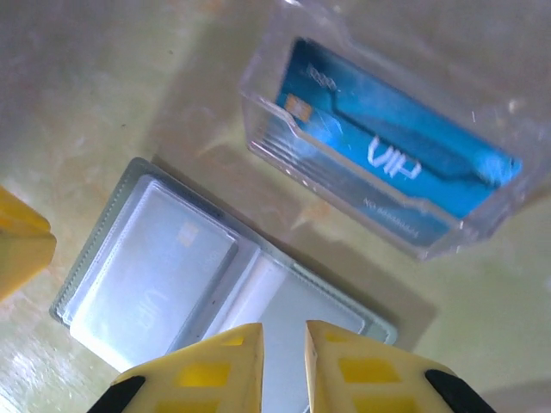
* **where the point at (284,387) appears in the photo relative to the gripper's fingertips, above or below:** below
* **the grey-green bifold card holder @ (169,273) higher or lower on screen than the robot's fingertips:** higher
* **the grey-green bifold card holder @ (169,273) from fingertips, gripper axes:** 2.2 inches to the left, 1.2 inches down and 2.8 inches forward
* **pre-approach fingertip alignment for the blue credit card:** 1.7 inches to the right and 1.7 inches up
